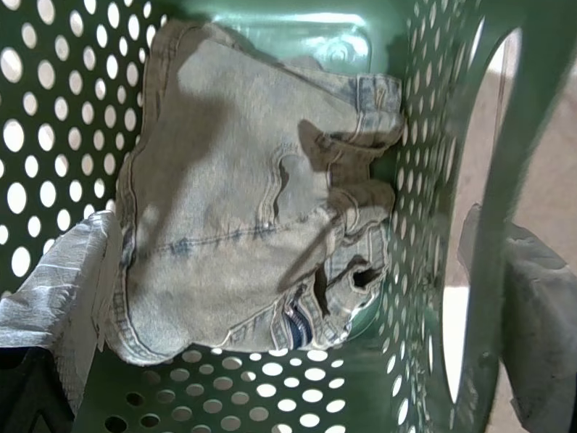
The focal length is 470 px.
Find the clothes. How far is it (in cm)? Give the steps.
Location: (243, 219)
Edge pixels: (239, 351), (271, 59)
Span in the image = sqrt((271 - 239)**2 + (351 - 59)**2) = 294 px
Physical span ~ 23.2 cm
Distance = focal length * physical span / span in the image = 470 * 23.2 / 294 = 37.1 cm
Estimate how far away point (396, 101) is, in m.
0.378
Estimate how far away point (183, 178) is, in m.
0.351
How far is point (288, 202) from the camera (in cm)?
37.1
